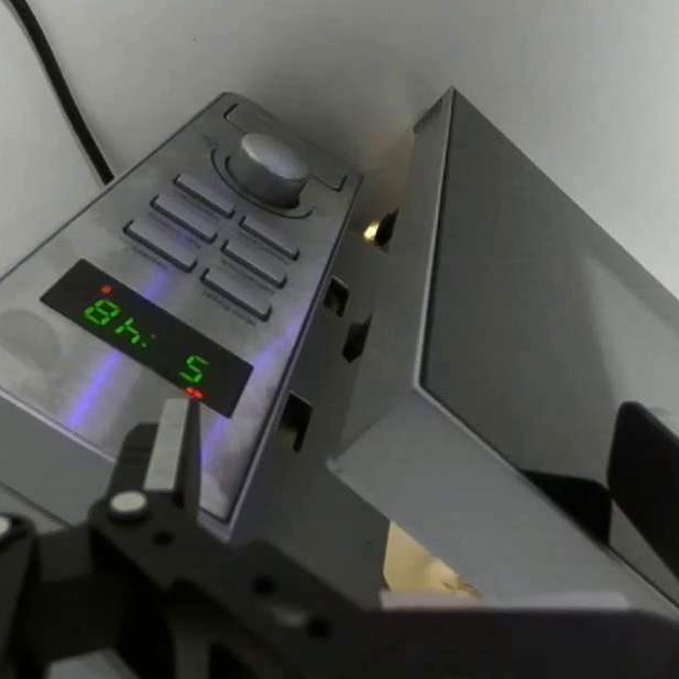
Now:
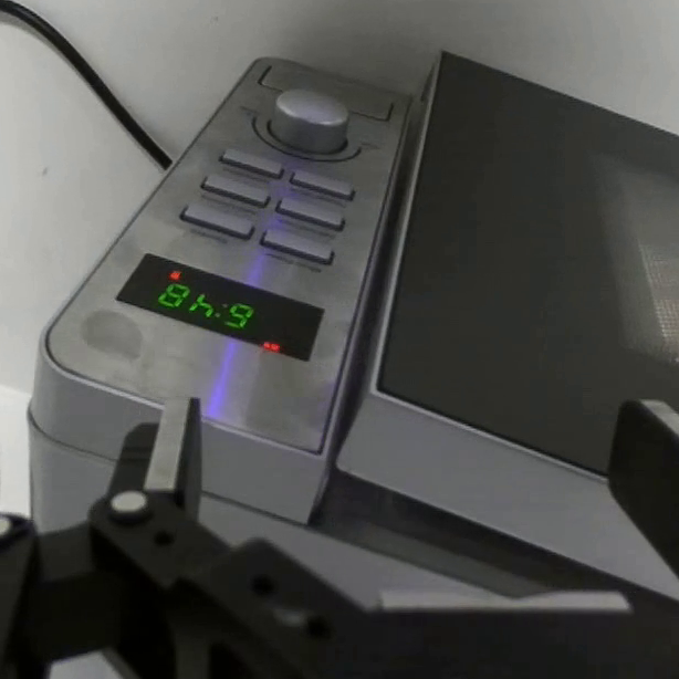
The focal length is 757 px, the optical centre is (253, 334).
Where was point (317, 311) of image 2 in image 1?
[246, 366]
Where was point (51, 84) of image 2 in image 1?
[0, 49]
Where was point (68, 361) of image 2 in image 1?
out of view
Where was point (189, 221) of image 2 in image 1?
[132, 237]
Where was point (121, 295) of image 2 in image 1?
[45, 297]
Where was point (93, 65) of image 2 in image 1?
[51, 44]
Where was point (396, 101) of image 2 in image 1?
[349, 174]
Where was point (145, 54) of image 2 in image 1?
[109, 50]
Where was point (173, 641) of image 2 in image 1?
on the gripper
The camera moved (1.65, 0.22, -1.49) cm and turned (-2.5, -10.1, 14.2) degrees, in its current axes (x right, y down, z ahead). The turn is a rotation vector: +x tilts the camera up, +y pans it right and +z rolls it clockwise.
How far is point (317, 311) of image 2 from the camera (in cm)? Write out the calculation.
Same point in image 1: (246, 366)
Lens distortion: small
With the camera's turn undone = (246, 366) rotated by (2.5, 10.1, -14.2) degrees = (383, 318)
Disparity in x = 383 − 317 = 66 px
Pixels from centre = 383 − 253 = 130 px
Depth = (focal length × move right − pixels from centre × move ahead) / disparity = (757 × 1.65 − 130 × (-1.49)) / 66 = (1249.05 − (-193.7)) / 66 = 1442.75 / 66 = 21.9 cm
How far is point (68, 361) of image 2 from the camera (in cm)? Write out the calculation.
Same point in image 1: out of view, so can't triangulate
Estimated depth ≈ 18.5 cm
